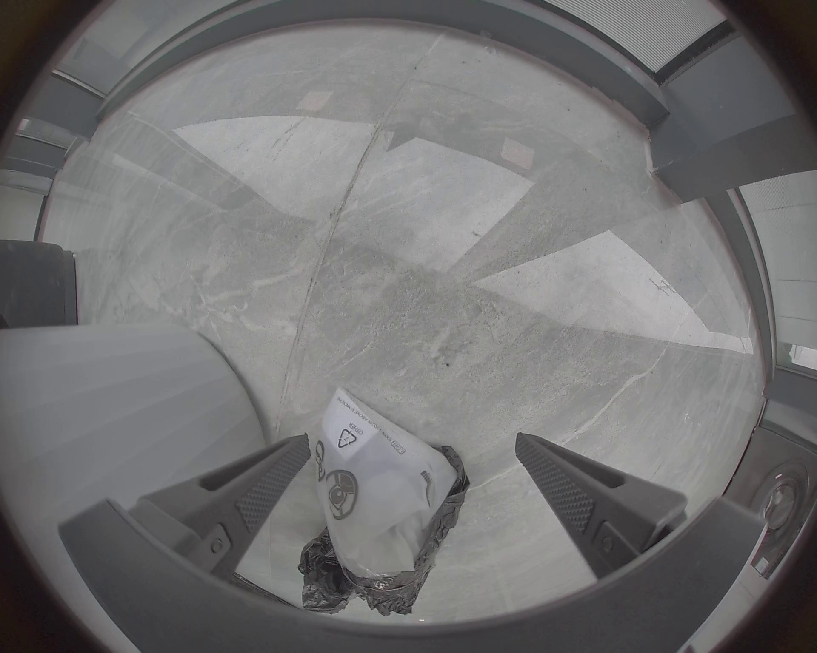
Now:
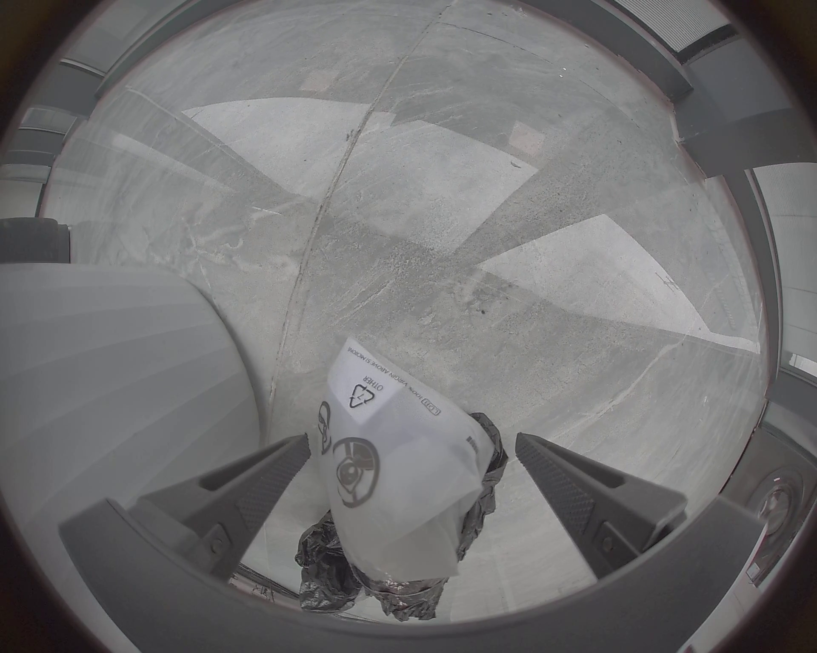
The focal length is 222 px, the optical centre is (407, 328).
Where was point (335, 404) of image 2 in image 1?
[328, 444]
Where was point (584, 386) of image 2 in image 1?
[544, 420]
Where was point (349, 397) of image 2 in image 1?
[338, 439]
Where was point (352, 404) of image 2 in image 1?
[340, 445]
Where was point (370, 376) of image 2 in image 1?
[354, 423]
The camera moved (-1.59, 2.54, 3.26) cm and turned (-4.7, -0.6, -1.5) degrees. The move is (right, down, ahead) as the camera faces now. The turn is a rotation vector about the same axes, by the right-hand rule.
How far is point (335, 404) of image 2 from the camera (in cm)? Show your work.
In image 1: (328, 444)
Lens distortion: too large to triangulate
Depth by eye ≈ 9.2 cm
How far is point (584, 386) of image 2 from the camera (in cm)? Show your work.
In image 1: (544, 420)
Lens distortion: too large to triangulate
Depth by eye ≈ 13.8 cm
